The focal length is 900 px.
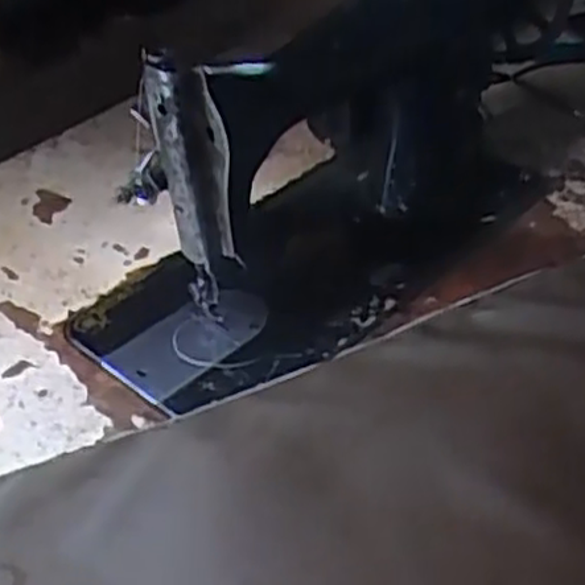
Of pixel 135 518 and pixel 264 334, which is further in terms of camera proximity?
pixel 264 334

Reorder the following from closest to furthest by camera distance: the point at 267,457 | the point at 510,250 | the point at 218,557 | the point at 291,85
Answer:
the point at 218,557, the point at 267,457, the point at 291,85, the point at 510,250

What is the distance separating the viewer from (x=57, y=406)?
591 millimetres

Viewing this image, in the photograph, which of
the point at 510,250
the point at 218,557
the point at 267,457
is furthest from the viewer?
the point at 510,250

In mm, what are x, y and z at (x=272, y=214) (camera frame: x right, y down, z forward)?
(-16, -63, 732)

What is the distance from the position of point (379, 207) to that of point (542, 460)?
0.303 metres

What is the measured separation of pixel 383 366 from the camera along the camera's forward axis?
539 mm

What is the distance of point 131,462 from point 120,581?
0.087 meters

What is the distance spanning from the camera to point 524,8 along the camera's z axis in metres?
0.710

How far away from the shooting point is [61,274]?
702 millimetres

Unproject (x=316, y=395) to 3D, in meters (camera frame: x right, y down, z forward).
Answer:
(0.014, 0.060, 0.523)

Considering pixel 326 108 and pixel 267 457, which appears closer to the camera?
pixel 267 457

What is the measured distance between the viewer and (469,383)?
50.9 cm

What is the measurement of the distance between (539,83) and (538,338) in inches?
13.58

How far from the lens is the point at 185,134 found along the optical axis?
1.730 feet

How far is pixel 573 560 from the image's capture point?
43.8cm

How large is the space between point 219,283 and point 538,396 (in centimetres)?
25.3

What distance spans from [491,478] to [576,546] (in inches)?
2.04

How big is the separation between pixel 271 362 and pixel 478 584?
220 mm

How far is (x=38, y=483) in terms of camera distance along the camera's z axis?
49.7cm

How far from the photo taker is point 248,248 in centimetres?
69.2

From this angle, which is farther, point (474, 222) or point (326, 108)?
point (474, 222)

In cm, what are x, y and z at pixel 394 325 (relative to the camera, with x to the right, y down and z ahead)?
(7.0, 2.3, 61.5)
